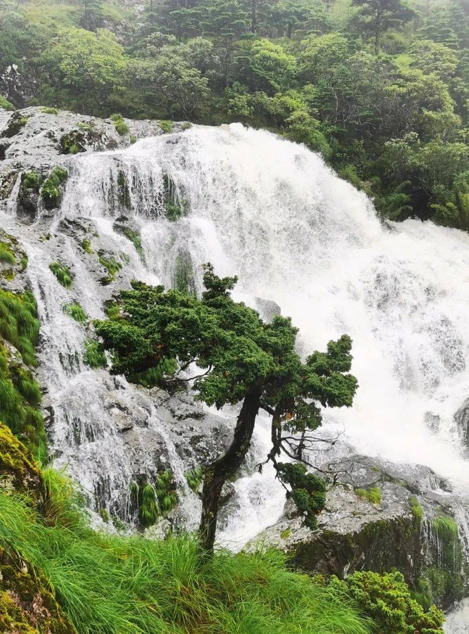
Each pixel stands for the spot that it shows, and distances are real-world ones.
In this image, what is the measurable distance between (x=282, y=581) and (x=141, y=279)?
10.6 meters

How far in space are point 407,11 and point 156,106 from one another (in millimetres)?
18903

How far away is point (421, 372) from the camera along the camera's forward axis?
15039 mm

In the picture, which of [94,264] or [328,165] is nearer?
[94,264]

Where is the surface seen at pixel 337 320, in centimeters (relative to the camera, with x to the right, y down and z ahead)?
(382, 15, 1603)

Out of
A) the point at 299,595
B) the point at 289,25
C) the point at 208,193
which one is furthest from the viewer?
the point at 289,25

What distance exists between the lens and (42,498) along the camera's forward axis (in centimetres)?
377

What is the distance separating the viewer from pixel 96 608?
289cm

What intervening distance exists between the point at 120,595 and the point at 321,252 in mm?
17067

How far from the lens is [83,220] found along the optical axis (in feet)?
45.0

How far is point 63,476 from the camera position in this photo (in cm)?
499

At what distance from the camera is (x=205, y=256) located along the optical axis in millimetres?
16125

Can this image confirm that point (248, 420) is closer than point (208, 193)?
Yes

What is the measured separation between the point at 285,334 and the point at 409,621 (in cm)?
394

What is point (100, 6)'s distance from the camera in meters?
36.1

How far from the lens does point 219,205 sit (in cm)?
1784

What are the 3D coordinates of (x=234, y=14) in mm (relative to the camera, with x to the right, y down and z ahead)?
(15, -21122, 30312)

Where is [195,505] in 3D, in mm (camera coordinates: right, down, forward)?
(-755, 3695, 8500)

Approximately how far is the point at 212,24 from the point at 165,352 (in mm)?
33258

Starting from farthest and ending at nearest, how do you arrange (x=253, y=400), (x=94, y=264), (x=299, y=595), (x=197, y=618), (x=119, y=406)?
(x=94, y=264)
(x=119, y=406)
(x=253, y=400)
(x=299, y=595)
(x=197, y=618)

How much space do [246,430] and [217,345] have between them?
115cm

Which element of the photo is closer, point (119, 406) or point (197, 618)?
point (197, 618)

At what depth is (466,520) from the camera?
9.07m
